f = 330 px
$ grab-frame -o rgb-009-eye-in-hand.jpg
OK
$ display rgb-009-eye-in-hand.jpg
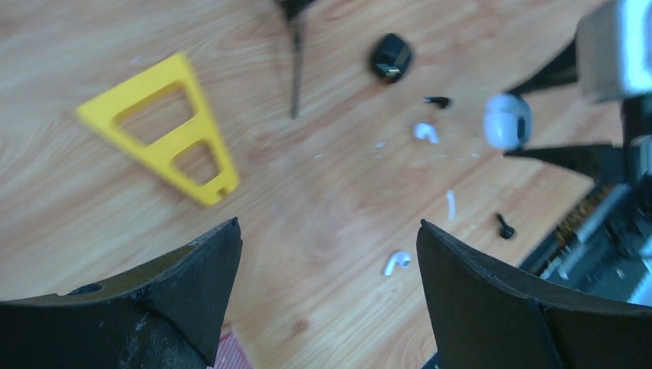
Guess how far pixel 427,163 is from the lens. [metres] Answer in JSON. {"value_m": 0.374}
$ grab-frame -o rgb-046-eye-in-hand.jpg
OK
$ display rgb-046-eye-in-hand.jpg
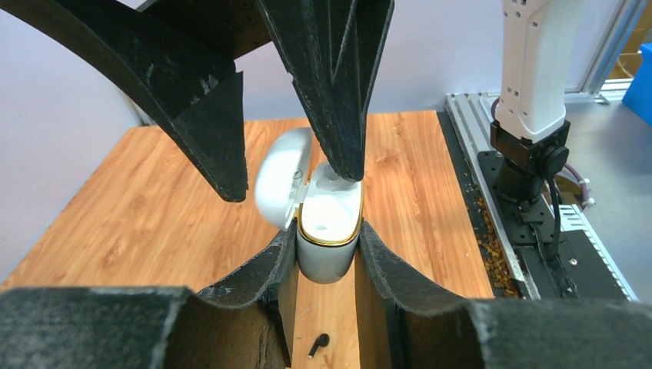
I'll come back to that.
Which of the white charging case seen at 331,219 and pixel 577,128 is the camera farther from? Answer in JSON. {"value": "pixel 577,128"}
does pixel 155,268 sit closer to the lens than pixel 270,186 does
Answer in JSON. {"value": false}
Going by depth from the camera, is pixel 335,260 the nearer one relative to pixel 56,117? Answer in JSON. {"value": true}
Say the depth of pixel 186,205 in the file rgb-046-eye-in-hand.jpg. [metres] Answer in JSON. {"value_m": 0.579}
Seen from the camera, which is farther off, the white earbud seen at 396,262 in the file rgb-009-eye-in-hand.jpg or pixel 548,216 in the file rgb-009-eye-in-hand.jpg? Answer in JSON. {"value": "pixel 548,216 in the file rgb-009-eye-in-hand.jpg"}
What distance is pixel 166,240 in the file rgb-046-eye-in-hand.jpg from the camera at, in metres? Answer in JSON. {"value_m": 0.526}
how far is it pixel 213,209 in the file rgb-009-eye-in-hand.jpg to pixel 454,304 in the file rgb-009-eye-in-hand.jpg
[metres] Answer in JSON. {"value_m": 0.239}
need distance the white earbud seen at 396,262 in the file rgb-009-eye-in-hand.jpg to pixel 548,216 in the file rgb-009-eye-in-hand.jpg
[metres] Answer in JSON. {"value_m": 0.229}
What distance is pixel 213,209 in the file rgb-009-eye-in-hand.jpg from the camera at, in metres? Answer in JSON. {"value_m": 0.295}
